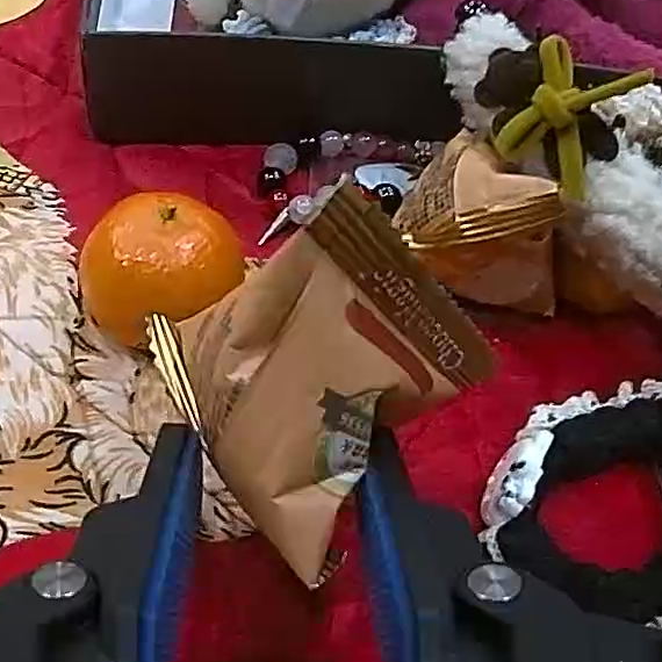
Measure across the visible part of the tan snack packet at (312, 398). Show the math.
Physical span ≈ 4.5 cm
Opposite edges: (223, 479), (441, 285)
Span in pixels = sqrt((441 - 223)^2 + (479 - 285)^2) = 292 px
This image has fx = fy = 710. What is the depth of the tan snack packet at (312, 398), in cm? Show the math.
Depth = focal length * physical span / span in pixels = 710 * 4.5 / 292 = 10.9 cm
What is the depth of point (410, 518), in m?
0.094
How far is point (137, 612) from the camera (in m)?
0.077
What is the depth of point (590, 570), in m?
0.129
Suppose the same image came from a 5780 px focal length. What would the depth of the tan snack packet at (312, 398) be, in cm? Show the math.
Depth = focal length * physical span / span in pixels = 5780 * 4.5 / 292 = 89.1 cm
